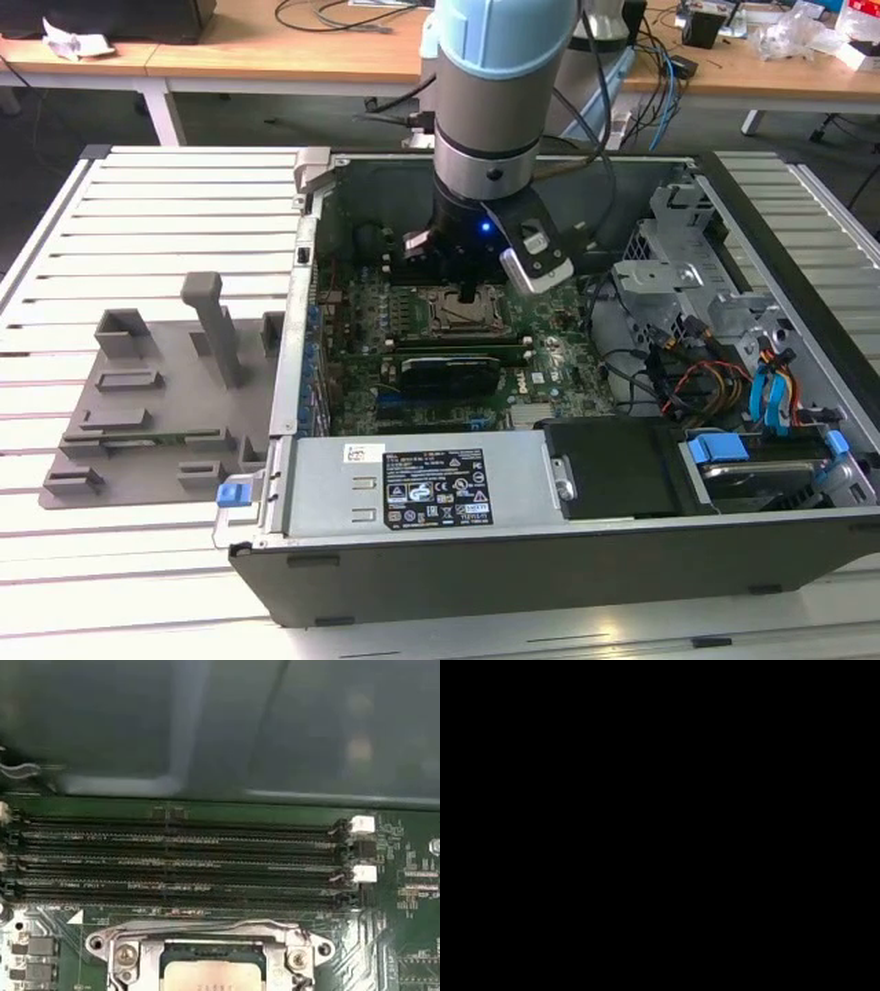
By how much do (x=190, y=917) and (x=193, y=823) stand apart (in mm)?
41

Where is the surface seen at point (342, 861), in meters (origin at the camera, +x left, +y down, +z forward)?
(-0.052, 0.016, 0.231)

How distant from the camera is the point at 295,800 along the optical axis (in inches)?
9.47

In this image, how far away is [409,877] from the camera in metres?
0.24

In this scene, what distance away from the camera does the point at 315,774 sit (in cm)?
22.0

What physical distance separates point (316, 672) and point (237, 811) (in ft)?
0.31

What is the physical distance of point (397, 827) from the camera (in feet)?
0.81

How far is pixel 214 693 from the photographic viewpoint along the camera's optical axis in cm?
16.3

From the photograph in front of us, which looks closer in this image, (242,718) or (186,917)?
(242,718)

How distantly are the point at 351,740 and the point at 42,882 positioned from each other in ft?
0.44

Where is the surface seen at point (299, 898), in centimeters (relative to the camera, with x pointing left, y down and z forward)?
(-3.3, 3.1, 22.7)

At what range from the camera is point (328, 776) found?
0.22 metres

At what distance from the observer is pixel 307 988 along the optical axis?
0.21 m

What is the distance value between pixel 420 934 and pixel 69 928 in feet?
0.49

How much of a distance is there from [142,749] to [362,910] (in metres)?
0.12

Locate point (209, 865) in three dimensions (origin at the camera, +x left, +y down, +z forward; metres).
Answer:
(0.005, 0.017, 0.230)

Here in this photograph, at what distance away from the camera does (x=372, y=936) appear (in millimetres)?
229

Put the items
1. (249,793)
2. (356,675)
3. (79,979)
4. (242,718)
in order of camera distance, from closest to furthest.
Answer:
(356,675) < (242,718) < (79,979) < (249,793)

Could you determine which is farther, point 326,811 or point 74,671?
point 326,811

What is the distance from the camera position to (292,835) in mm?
235

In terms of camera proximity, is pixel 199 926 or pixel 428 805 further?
pixel 428 805

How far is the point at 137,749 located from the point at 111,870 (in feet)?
0.17

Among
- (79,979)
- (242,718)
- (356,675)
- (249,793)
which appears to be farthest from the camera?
(249,793)
